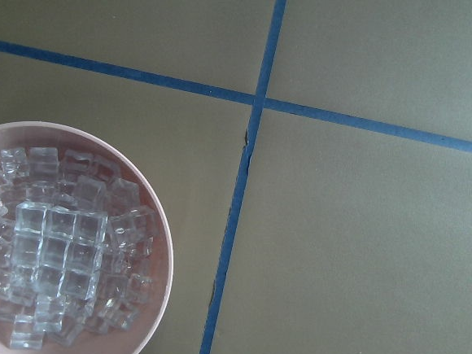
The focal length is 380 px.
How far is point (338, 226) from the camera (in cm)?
37.1
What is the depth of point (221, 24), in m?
0.362
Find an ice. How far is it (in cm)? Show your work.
Position in the image: (29, 212)
Endpoints: (31, 232), (33, 203)
Size in the image = √((33 - 31)² + (232 - 203)²) = 29 px
Actual size ≈ 2.4 cm
Depth = focal length × actual size / size in the image = 380 × 2.4 / 29 = 31.4 cm
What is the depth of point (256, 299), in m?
0.372
